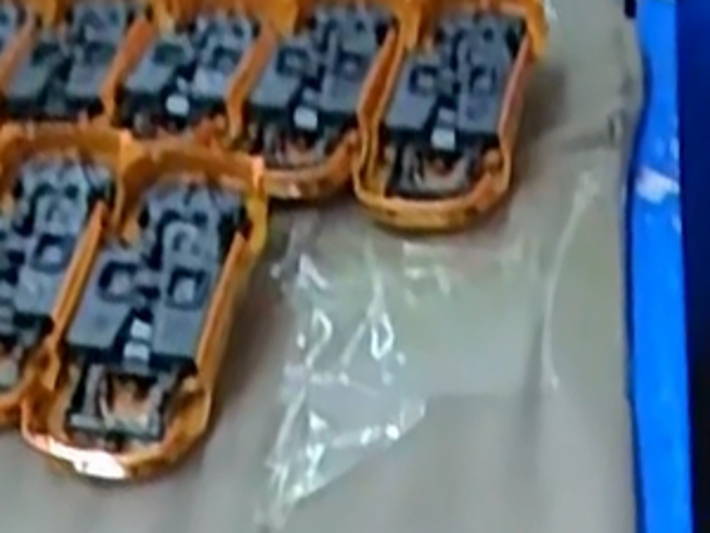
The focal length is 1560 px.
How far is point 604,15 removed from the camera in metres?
0.70

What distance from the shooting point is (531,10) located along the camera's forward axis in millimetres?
641

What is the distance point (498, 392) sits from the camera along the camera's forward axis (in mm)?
501

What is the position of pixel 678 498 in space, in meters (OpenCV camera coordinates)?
(0.097, 0.070, 0.467)

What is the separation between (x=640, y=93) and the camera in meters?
0.64

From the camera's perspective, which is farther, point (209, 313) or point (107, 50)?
point (107, 50)

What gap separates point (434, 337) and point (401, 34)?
0.518ft

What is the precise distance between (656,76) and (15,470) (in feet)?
1.06

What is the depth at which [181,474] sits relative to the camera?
481 millimetres

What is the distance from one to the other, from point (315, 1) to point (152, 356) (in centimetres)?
21.3

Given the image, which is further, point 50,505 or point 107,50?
point 107,50

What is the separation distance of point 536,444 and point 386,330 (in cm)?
7.2

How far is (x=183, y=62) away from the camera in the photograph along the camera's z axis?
2.104ft

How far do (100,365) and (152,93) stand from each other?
0.16 m

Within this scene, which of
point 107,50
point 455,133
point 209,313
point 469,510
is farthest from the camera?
point 107,50

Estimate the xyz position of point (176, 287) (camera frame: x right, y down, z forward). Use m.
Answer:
(-0.059, 0.007, 0.519)

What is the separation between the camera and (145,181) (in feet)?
1.80

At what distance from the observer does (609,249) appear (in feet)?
1.87

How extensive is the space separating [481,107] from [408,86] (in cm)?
3.3

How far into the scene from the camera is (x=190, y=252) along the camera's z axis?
529 mm

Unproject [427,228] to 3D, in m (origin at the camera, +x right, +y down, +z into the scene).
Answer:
(0.026, -0.014, 0.572)

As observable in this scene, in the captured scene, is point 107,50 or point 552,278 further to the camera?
point 107,50

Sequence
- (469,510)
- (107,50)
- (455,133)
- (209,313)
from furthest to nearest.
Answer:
1. (107,50)
2. (455,133)
3. (209,313)
4. (469,510)
